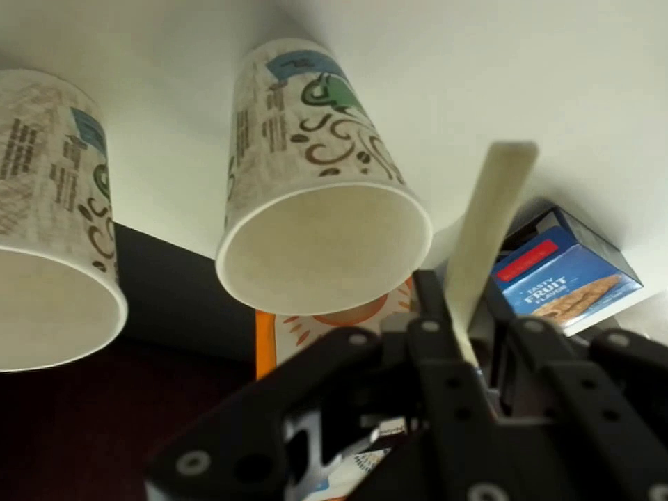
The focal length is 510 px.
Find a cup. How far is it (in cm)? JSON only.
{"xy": [17, 307], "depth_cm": 22.9}
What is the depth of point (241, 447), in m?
0.087
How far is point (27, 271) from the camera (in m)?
0.237
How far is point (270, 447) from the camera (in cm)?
8.8
